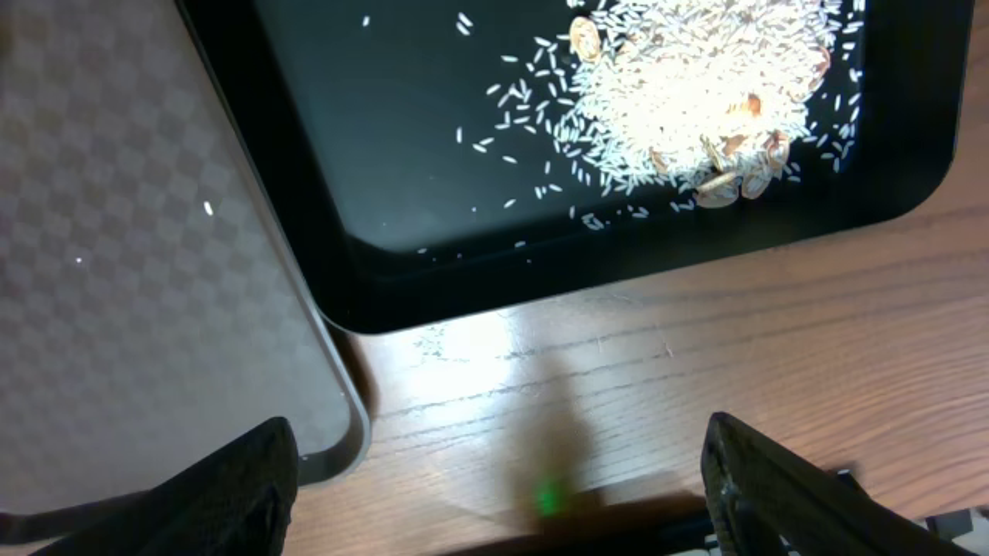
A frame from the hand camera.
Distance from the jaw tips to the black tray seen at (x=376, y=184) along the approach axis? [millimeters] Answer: Roughly 167 mm.
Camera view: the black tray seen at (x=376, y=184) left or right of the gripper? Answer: Left for the black tray seen at (x=376, y=184).
